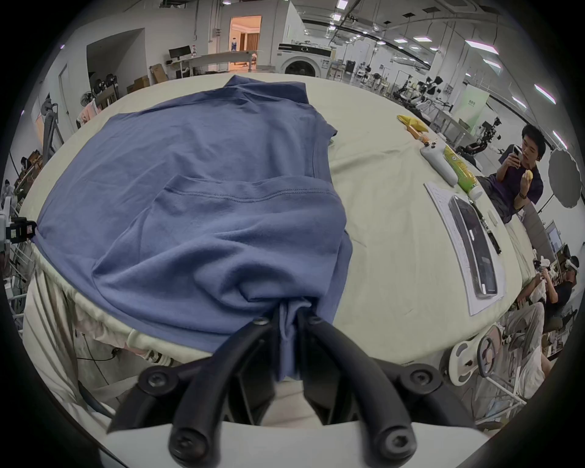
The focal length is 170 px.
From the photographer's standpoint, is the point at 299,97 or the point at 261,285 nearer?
the point at 261,285

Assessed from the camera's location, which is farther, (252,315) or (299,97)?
(299,97)

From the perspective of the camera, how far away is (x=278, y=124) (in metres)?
0.228

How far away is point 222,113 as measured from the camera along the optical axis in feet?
0.826

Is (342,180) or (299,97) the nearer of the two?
(342,180)

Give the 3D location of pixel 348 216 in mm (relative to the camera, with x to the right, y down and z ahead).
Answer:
(58, -19, 174)

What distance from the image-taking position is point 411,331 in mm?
119

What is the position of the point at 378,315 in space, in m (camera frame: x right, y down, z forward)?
(0.074, 0.069, 0.126)

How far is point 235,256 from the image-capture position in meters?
0.091

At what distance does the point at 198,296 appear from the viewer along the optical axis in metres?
0.089

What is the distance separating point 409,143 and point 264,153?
0.355 m

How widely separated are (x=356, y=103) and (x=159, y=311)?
2.173 feet

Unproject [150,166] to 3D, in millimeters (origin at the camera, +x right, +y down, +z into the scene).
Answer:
(-193, -92, 170)

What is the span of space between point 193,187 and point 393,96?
857.8 cm

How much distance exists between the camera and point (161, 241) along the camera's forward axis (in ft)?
0.324

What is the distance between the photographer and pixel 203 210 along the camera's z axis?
4.43 inches

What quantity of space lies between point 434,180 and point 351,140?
18.4cm

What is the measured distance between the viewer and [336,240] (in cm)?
10.6

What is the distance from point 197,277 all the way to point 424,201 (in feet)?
0.970

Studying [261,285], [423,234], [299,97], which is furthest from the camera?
[299,97]

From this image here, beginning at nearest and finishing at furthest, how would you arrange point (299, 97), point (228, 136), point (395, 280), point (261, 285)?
point (261, 285) < point (395, 280) < point (228, 136) < point (299, 97)

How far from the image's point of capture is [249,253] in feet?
0.300

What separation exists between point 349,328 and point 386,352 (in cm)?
4.4
